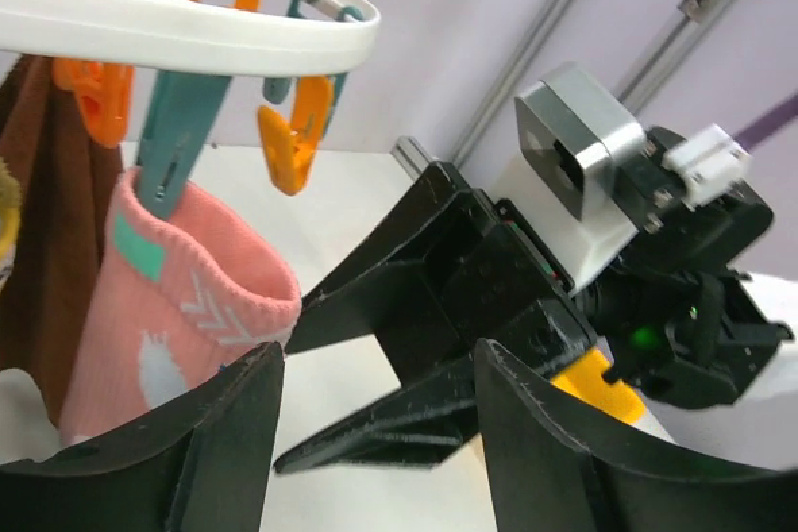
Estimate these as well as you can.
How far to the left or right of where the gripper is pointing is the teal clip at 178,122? 6.0 cm left
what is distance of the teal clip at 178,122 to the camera approx. 15.7 cm
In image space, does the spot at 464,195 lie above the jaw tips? yes
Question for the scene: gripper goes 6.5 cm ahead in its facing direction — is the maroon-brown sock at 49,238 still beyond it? yes
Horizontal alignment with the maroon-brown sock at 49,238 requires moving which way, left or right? left
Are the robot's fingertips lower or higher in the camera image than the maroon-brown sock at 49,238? lower
